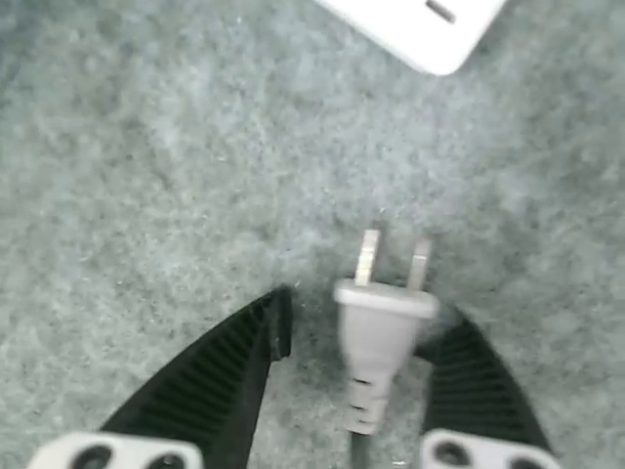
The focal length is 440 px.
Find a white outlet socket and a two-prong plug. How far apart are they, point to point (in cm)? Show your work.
White outlet socket: pixel (410, 23), depth ≈ 7.8 cm
Two-prong plug: pixel (376, 333), depth ≈ 11.7 cm
Offset across the image ≈ 6.4 cm
Depth offset = 11.7 - 7.8 = 3.9 cm
Distance = sqrt(offset across the image^2 + depth offset^2) = sqrt(6.4^2 + 3.9^2) = 7.5 cm
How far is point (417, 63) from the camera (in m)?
0.08
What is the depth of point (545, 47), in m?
0.10
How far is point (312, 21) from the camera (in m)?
0.09
